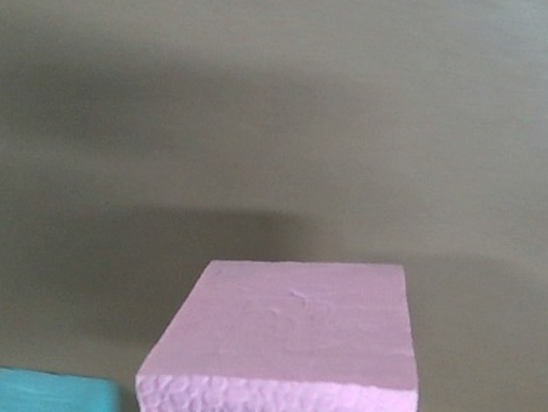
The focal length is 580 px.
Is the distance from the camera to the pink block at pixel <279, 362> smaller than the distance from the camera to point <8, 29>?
Yes
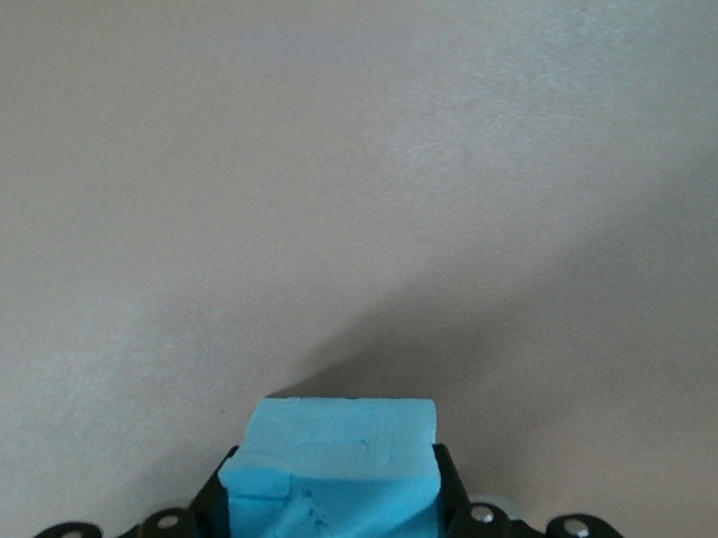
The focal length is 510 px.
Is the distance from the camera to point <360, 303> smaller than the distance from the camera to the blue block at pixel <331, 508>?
No
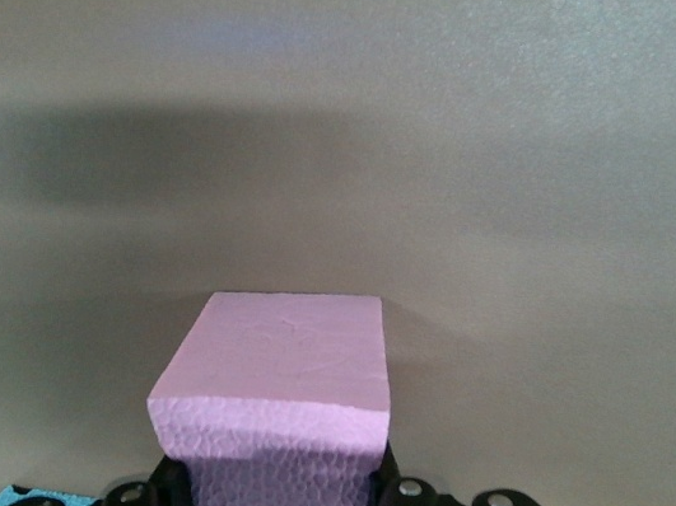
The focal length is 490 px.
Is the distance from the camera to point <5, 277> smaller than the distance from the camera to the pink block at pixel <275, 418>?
No
